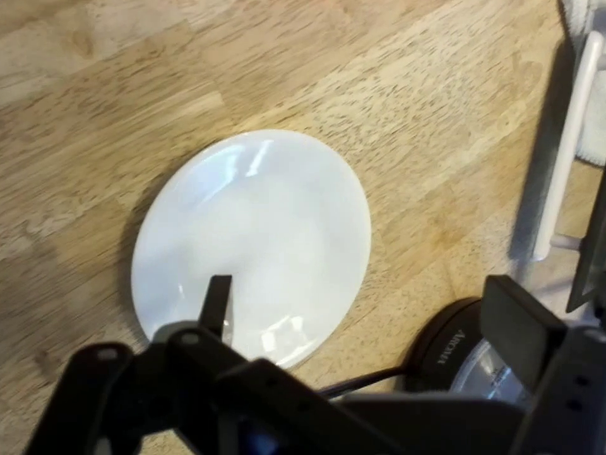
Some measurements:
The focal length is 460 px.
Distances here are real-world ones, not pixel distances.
direct distance the spot at pixel column 411, row 107–the spot at pixel column 227, row 247 - 6.8 inches
the spot at pixel column 250, row 434 to the spot at pixel column 232, row 244 dist - 7.9 inches
the spot at pixel column 28, row 289 depth - 9.4 inches
closer one (the spot at pixel column 227, row 247, the spot at pixel column 250, row 434) - the spot at pixel column 250, row 434
the spot at pixel column 305, row 326 camera depth - 13.3 inches
